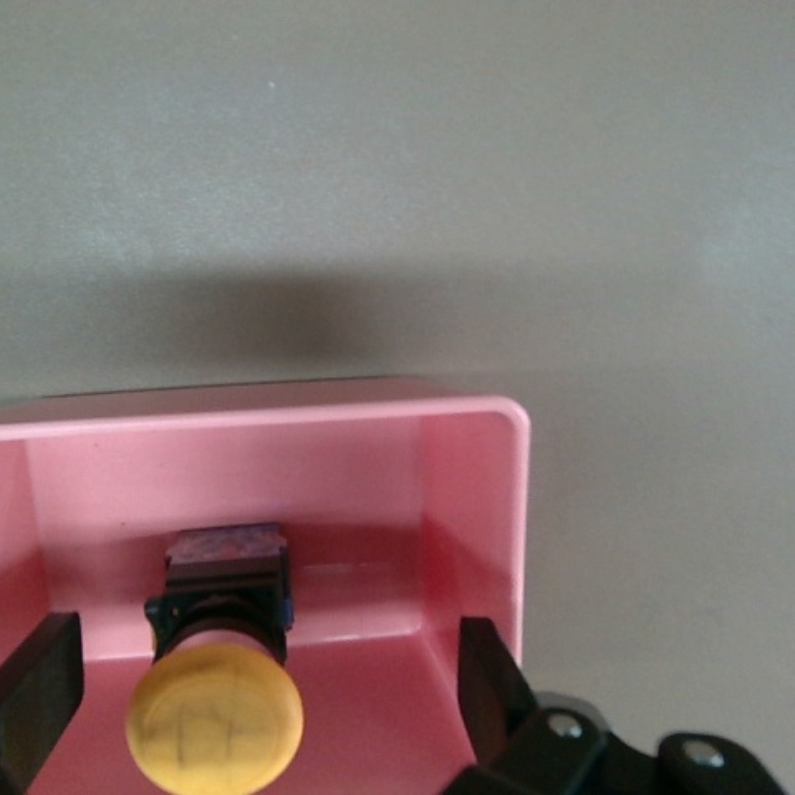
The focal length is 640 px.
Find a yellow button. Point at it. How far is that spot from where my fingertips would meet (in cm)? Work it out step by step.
Where the fingertips would meet: pixel (276, 633), depth ≈ 16.4 cm
Yellow button: pixel (217, 711), depth ≈ 13.6 cm
Forward = object depth - fingertip depth = 13.6 - 16.4 = -2.8 cm
Right of the fingertips ≈ -1.1 cm
Down from the fingertips ≈ 0.7 cm
Straight-line distance = sqrt(forward^2 + right^2 + down^2) = sqrt((-2.8)^2 + (-1.1)^2 + 0.7^2) = 3.1 cm
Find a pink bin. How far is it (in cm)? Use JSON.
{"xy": [14, 514], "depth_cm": 19.0}
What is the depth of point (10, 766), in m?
0.12
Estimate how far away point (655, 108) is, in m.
0.20
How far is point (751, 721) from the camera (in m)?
0.25
